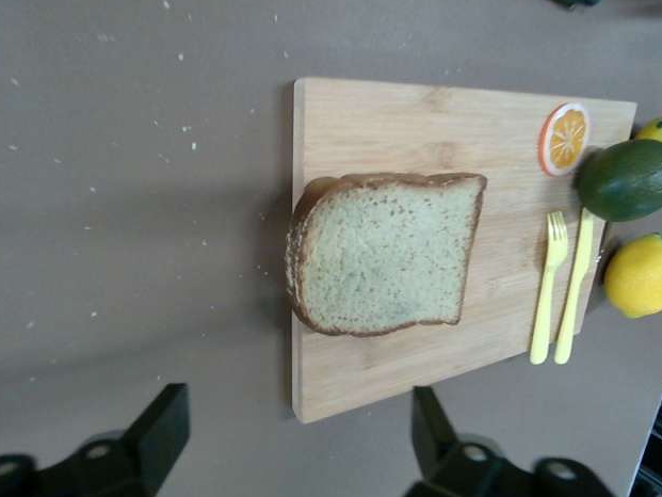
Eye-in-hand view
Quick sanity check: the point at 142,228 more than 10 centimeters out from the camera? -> Yes.
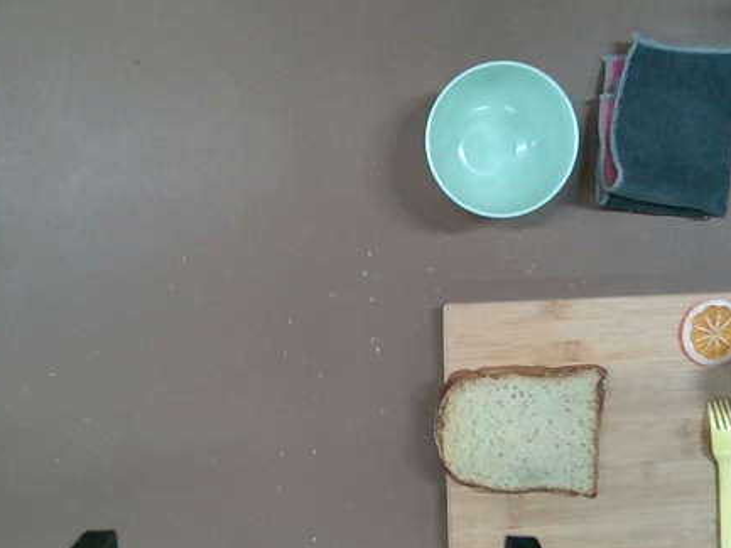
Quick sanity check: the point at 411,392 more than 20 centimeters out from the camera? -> Yes.
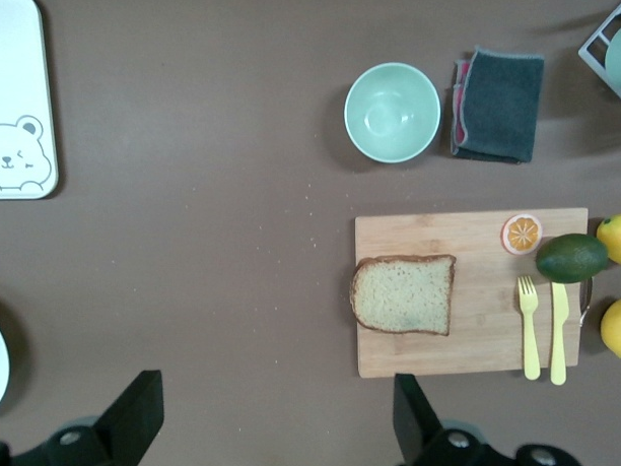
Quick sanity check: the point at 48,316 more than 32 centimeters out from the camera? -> Yes.
